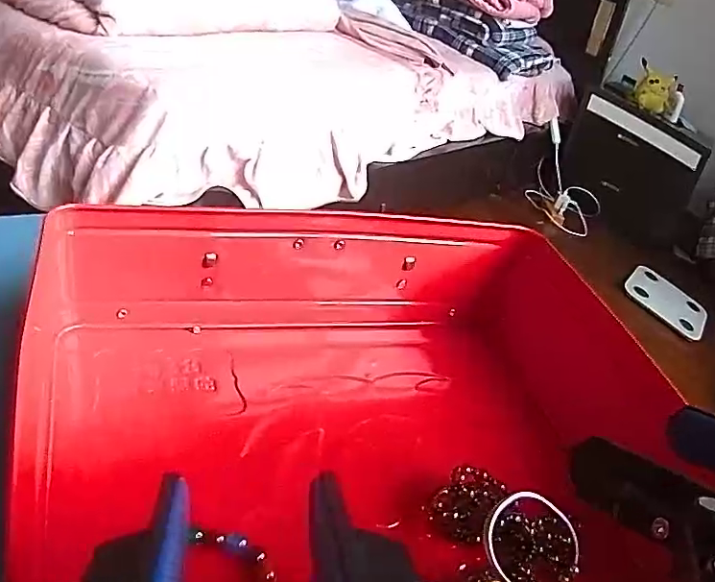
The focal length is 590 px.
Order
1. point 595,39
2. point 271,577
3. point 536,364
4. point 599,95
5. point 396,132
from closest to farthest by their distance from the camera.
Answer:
point 271,577, point 536,364, point 396,132, point 599,95, point 595,39

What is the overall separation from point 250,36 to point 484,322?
96.4 centimetres

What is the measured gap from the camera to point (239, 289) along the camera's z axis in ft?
0.90

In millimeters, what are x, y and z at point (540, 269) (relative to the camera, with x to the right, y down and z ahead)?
(98, -12, 303)

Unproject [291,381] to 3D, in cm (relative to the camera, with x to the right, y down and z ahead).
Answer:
(-3.0, 4.2, 26.8)

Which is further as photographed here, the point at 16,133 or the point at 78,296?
the point at 16,133

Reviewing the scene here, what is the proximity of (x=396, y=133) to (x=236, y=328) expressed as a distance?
3.433ft

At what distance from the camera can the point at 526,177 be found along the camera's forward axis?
81.13 inches

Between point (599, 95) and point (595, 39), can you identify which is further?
point (595, 39)

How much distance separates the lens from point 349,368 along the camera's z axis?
11.27 inches

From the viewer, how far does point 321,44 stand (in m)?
1.20

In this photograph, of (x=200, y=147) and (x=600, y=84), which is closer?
(x=200, y=147)

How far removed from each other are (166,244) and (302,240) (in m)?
0.06

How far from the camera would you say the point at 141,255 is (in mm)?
244

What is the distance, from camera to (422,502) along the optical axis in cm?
23.2

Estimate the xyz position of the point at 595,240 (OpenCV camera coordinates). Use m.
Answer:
(0.828, -0.182, 1.924)

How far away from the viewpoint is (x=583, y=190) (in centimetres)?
201.1

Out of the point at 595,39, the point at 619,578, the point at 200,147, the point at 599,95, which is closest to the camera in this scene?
the point at 619,578

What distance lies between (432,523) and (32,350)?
16.4 centimetres

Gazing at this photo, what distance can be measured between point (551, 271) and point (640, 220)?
6.293 ft

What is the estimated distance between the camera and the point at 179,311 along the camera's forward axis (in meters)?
0.27

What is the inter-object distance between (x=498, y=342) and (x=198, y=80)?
68.9 centimetres

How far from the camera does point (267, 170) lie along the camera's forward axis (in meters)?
0.96
